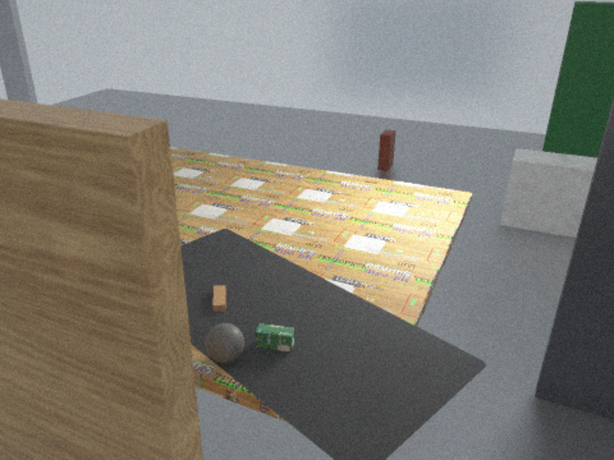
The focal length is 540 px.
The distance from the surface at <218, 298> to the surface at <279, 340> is 6.4 in.
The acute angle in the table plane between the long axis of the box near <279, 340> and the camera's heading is 81 degrees.
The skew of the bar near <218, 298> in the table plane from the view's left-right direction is 83 degrees.
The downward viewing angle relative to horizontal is 27 degrees.
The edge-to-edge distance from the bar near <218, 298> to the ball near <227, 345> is 3.7 in.
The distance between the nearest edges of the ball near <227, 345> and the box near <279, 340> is 0.9 in.
